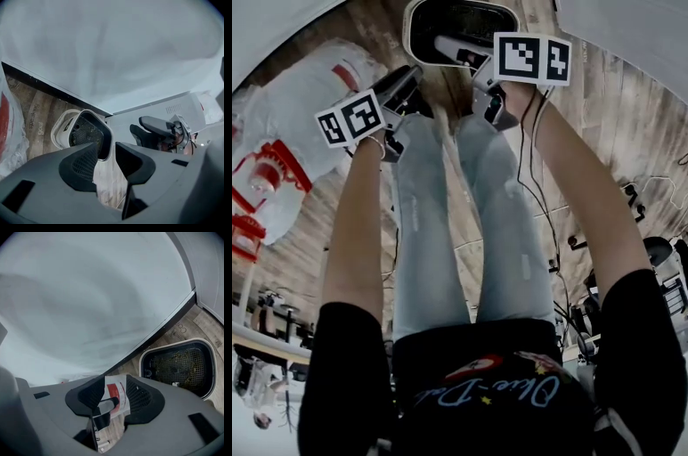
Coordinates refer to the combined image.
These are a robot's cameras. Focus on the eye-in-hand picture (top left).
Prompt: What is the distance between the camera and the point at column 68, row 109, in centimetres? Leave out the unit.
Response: 35.9

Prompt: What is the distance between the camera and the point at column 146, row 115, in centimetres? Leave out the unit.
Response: 47.6

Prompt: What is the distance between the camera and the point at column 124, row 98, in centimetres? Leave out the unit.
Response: 40.7

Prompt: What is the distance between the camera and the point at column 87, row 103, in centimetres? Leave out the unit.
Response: 40.6

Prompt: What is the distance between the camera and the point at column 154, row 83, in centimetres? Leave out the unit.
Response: 29.2

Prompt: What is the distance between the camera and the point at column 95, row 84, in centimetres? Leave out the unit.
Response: 27.7

